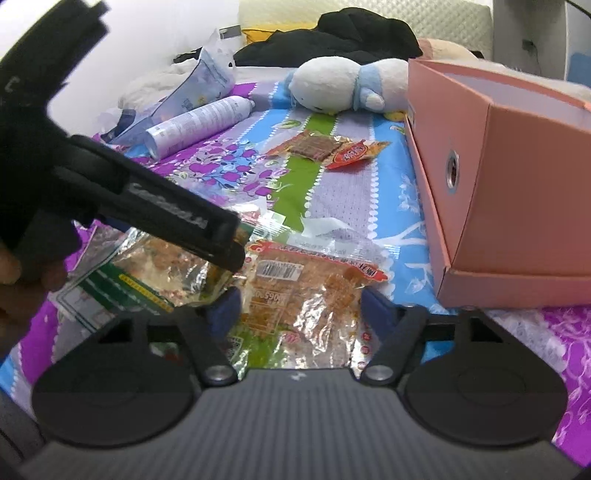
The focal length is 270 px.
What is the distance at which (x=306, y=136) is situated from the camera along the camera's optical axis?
1.225 ft

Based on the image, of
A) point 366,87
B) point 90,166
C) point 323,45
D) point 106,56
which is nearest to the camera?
point 90,166

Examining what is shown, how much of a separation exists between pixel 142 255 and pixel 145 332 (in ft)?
0.443

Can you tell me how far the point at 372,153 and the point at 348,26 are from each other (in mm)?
727

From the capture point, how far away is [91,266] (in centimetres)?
16.9

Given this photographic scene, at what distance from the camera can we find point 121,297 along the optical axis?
0.150 metres

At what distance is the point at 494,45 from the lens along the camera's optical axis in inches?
48.96

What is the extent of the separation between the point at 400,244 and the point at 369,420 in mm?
166

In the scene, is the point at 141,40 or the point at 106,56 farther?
the point at 141,40

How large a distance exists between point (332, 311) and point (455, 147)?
0.113 meters

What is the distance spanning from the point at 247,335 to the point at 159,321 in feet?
0.235

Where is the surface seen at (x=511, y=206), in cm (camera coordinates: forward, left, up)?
(9.6, -9.5, 1.0)

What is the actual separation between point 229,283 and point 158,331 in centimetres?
9.4

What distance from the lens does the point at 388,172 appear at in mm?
266

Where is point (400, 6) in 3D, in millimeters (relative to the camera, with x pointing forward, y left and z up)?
(1262, -658, 1454)

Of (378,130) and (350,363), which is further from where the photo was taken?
(378,130)

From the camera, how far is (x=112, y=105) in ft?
3.568

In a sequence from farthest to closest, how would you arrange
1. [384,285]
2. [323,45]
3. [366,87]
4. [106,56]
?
[106,56] → [323,45] → [366,87] → [384,285]

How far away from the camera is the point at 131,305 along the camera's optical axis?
0.147 meters

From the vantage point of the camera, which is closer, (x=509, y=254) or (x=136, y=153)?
(x=509, y=254)

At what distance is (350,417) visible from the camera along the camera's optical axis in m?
0.042

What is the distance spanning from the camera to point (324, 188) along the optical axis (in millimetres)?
261

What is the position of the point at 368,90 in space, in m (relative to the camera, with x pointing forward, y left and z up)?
(0.389, -0.107, 0.220)
